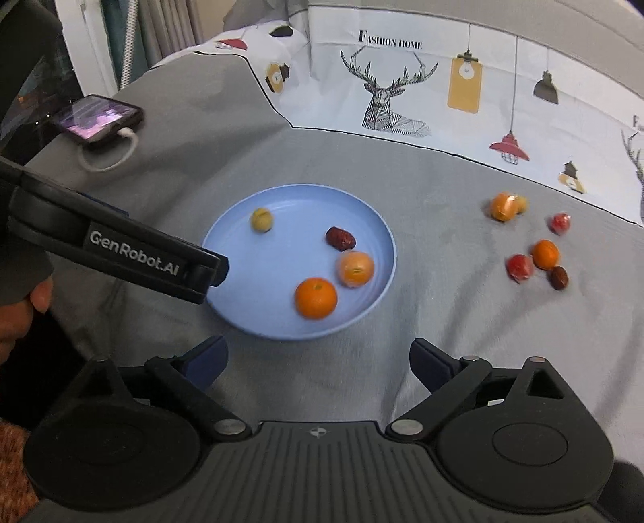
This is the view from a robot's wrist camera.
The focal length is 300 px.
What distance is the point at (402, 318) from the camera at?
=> Around 10.5 in
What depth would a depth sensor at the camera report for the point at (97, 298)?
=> Around 9.8 in
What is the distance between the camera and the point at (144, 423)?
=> Around 2.0 in
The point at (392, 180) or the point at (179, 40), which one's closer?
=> The point at (392, 180)
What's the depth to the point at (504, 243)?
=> Around 12.6 in
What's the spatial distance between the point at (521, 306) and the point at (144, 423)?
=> Around 12.8 in
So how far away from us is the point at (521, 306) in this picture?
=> Around 10.3 in
